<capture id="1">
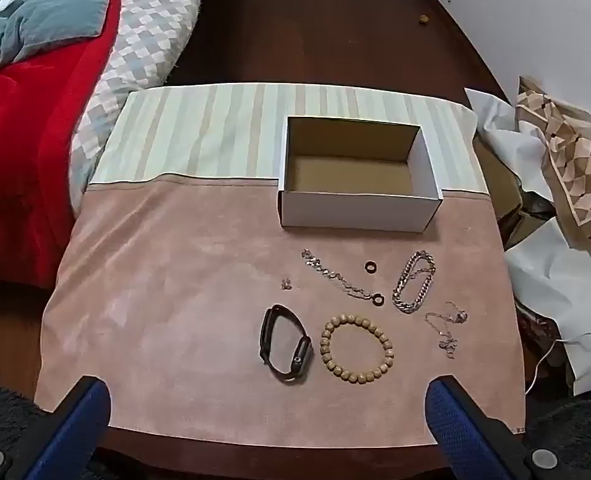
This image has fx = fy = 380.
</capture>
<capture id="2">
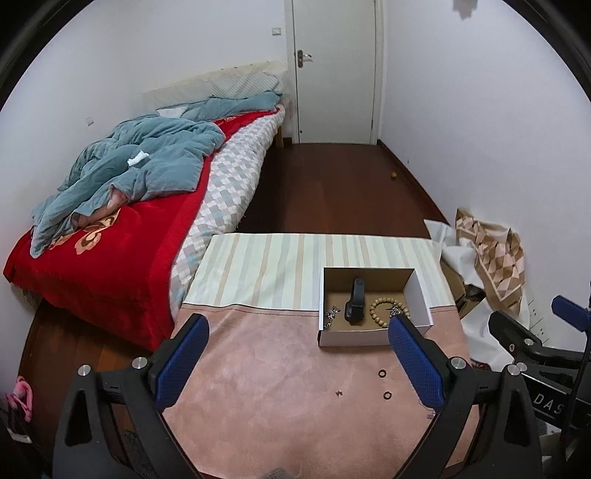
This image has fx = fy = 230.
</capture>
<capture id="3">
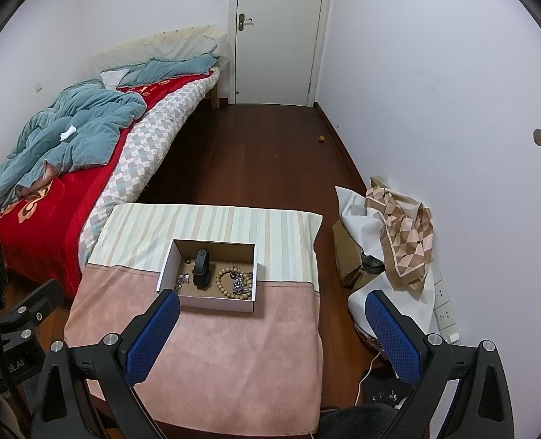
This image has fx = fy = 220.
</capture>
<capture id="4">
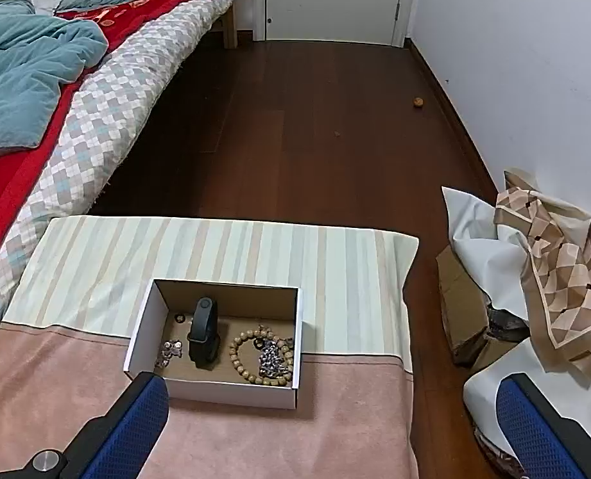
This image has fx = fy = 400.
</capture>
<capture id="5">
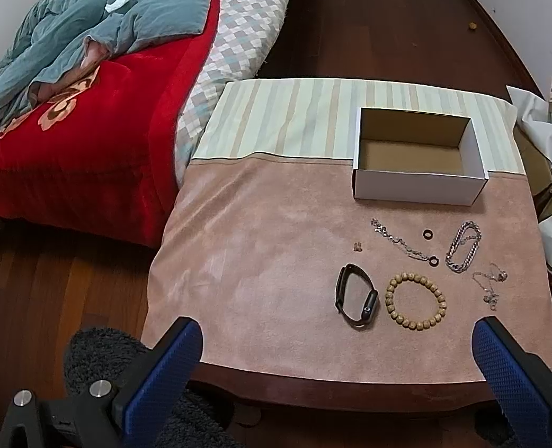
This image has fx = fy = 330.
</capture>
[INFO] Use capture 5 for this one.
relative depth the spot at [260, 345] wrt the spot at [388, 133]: -9.4 centimeters
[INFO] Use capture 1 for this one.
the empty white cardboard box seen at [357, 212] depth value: 41.3 centimeters
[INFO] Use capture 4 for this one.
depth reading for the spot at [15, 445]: 34.1 centimeters
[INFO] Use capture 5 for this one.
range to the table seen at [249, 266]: 41.9 centimeters
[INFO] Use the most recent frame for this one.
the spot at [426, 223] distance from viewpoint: 40.1 centimeters
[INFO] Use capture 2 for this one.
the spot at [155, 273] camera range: 39.9 centimeters
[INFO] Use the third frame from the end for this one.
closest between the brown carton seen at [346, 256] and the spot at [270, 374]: the spot at [270, 374]
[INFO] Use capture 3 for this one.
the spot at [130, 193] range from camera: 60.8 centimeters
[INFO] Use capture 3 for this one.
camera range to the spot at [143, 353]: 6.6 centimeters
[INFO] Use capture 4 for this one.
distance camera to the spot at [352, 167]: 135.1 centimeters
